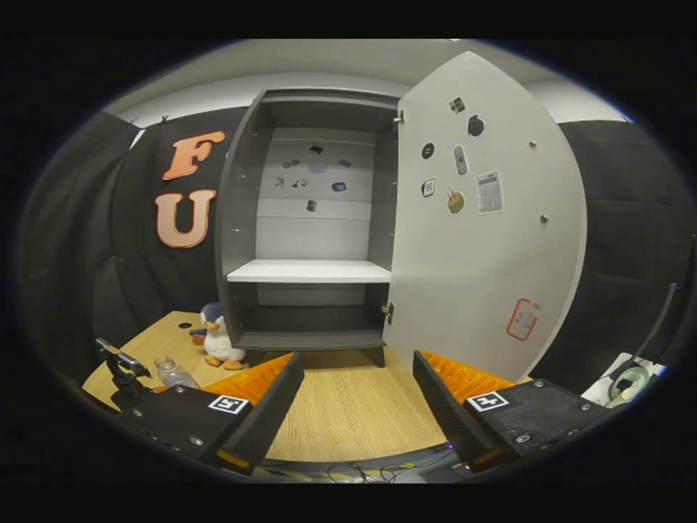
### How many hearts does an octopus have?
Three

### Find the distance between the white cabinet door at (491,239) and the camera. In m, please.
0.229

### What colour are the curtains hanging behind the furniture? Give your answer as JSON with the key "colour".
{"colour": "black"}

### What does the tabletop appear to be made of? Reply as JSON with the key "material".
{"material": "wood"}

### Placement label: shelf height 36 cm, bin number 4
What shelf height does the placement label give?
36 cm

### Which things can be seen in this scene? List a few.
open cabinet, plush penguin, letters F and U, stickers, glass jar, table, gripper jaws

